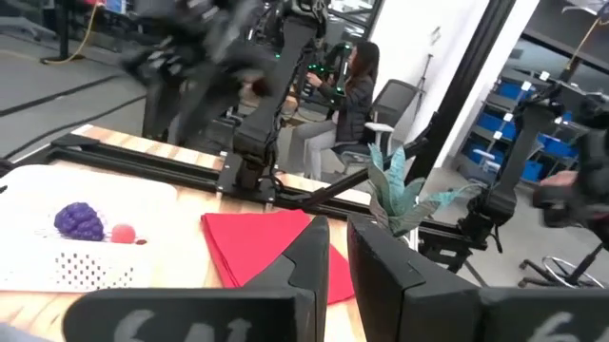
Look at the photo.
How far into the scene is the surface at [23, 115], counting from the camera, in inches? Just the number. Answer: 92.2
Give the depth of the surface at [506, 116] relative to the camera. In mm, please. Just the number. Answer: 4531
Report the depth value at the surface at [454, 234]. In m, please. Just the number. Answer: 0.804
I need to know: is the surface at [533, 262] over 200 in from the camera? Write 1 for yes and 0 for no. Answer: 0
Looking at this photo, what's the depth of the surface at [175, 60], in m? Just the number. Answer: 0.313
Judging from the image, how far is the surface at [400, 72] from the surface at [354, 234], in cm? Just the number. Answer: 516.8
